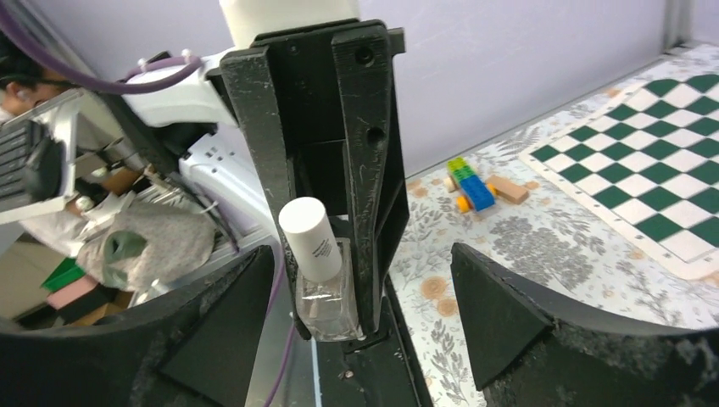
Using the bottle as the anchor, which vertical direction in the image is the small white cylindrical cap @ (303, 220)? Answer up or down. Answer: up
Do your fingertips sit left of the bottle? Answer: no
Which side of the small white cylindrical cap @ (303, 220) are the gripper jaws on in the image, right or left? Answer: right
